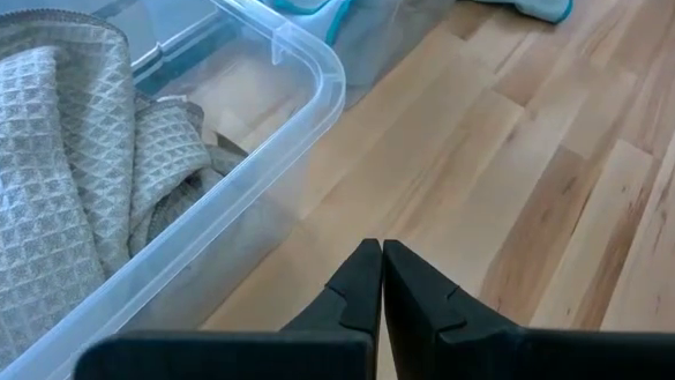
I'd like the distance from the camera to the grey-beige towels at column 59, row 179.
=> roughly 16.8 centimetres
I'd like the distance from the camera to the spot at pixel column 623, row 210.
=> roughly 31.3 centimetres
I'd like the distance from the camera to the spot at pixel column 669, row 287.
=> roughly 28.2 centimetres
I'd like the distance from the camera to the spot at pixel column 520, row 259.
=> roughly 28.6 centimetres
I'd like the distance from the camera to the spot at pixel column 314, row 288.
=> roughly 26.7 centimetres
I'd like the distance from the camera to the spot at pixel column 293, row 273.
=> roughly 27.1 centimetres
